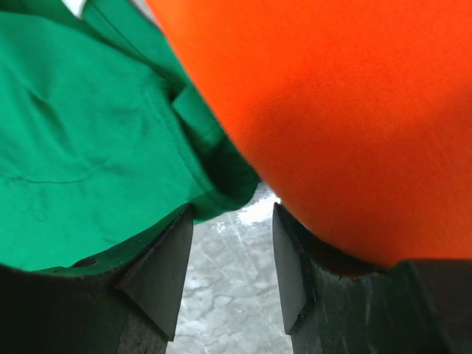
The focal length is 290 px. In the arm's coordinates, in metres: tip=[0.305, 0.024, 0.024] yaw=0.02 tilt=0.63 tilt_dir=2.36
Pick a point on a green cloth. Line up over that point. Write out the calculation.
Green cloth: pixel (112, 139)
Where the gripper would land: (231, 211)
Gap right in the image ≈ -0.077 m
Gap up in the image ≈ 0.029 m
Image right, in the arm's axes = (cos(yaw), sin(yaw)) = (cos(0.02), sin(0.02)) = (1.000, 0.020)
Image up, in the arm's axes = (-sin(yaw), cos(yaw)) = (-0.020, 1.000)
Move = gap right * image right + gap up * image up = -0.077 * (1.000, 0.020) + 0.029 * (-0.020, 1.000) = (-0.078, 0.027) m
Goal = tip + move = (0.305, 0.024) + (-0.078, 0.027) = (0.227, 0.051) m
Length of the move = sqrt((-0.078)^2 + 0.027^2) = 0.083 m
Lined up before moving (within 0.02 m)? 0.083 >= 0.02, so no
